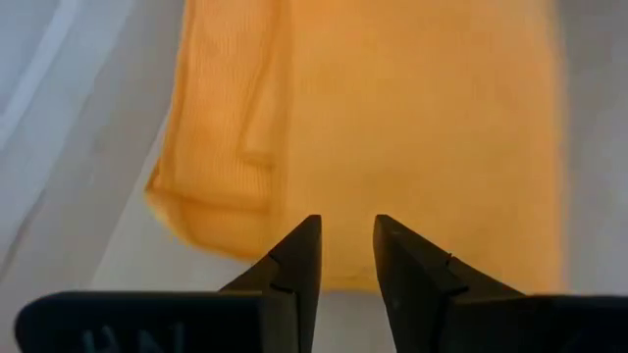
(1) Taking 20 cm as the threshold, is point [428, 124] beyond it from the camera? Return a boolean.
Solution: false
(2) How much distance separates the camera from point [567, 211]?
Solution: 13.2 cm
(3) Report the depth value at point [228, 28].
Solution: 15.1 cm
